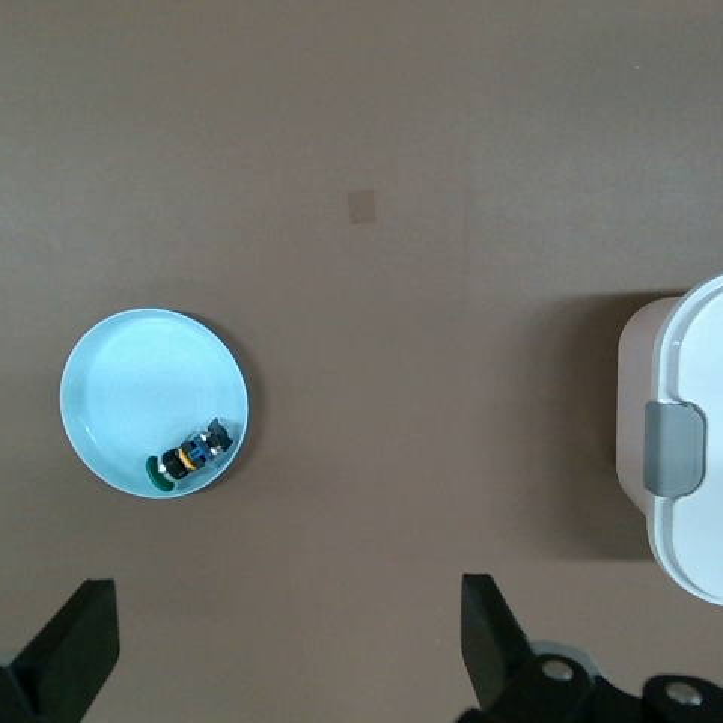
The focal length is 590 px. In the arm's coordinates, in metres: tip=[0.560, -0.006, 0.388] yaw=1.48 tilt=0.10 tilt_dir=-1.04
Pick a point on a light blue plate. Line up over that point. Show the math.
Light blue plate: pixel (146, 380)
Where the gripper would land: (354, 372)
Offset right in the picture ≈ -0.202 m
Offset up in the picture ≈ -0.007 m
Picture right, in the arm's axes = (cos(yaw), sin(yaw)) = (cos(1.48), sin(1.48)) = (0.091, 0.996)
Picture up, in the arm's axes = (-sin(yaw), cos(yaw)) = (-0.996, 0.091)
Move = offset right · picture right + offset up · picture up = -0.202 · (0.091, 0.996) + (-0.007) · (-0.996, 0.091) = (-0.011, -0.202) m
New position = tip + move = (0.560, -0.006) + (-0.011, -0.202) = (0.549, -0.208) m
Length of the move = √((-0.011)² + (-0.202)²) = 0.202 m
Lined up before moving (within 0.02 m)? 0.202 ≥ 0.02, so no
